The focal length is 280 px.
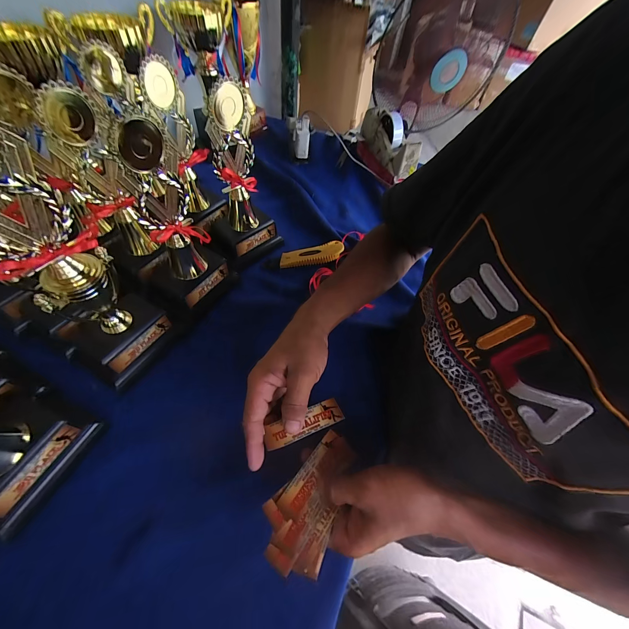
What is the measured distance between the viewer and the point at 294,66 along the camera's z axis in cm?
71.1

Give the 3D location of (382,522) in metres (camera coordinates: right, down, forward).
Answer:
(0.056, 0.171, 0.226)

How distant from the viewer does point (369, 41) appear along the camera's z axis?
133.3cm

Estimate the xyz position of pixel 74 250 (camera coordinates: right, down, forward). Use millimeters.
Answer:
(-226, -61, 260)

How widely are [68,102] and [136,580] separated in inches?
18.82

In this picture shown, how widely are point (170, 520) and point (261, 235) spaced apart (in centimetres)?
41.2

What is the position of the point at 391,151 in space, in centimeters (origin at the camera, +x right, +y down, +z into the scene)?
(18.0, -37.9, 64.0)

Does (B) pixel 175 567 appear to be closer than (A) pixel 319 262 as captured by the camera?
Yes

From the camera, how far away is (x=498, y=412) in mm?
237

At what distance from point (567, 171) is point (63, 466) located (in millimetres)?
632

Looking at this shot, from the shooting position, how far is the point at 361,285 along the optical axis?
1.164 ft

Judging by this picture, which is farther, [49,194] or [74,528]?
[74,528]

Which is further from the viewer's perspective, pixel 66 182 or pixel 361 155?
pixel 361 155

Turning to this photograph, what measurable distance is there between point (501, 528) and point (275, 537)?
0.20m

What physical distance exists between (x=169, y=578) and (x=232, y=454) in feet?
0.39

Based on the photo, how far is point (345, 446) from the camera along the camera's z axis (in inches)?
11.47

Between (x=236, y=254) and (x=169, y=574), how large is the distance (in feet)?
1.34

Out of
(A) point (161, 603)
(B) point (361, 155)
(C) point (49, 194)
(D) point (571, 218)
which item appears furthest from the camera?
(B) point (361, 155)

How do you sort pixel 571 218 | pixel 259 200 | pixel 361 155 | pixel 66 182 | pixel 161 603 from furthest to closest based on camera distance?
pixel 361 155 > pixel 259 200 > pixel 66 182 > pixel 571 218 > pixel 161 603

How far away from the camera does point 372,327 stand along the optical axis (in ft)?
1.46

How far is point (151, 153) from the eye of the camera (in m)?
0.28

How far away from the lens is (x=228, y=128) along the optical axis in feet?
1.16

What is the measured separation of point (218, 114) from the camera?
0.33 metres
